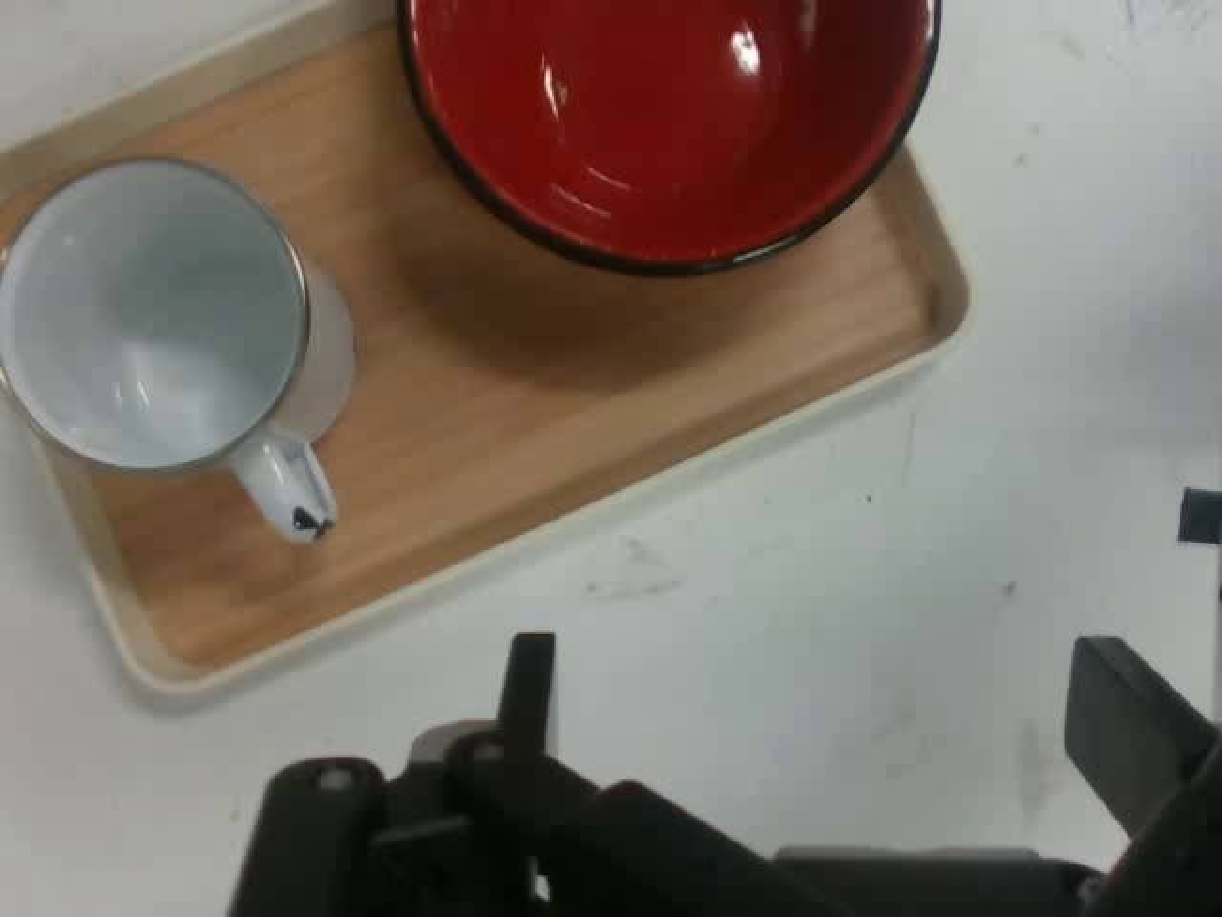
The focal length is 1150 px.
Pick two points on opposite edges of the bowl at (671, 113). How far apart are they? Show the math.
Physical span ~ 13.9 cm
Edge pixels: (434, 138), (904, 138)
Span in pixels = 904 - 434 = 470 px
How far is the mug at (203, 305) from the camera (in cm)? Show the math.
Physical span ~ 8.0 cm
Edge pixels: (139, 469), (247, 195)
Span in pixels = sqrt((247 - 139)**2 + (469 - 195)**2) = 295 px
Distance from the camera = focal length * physical span / span in pixels = 1150 * 8.0 / 295 = 31.2 cm
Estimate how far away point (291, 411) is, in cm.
34.2
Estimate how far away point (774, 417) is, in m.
0.398
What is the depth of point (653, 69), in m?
0.399
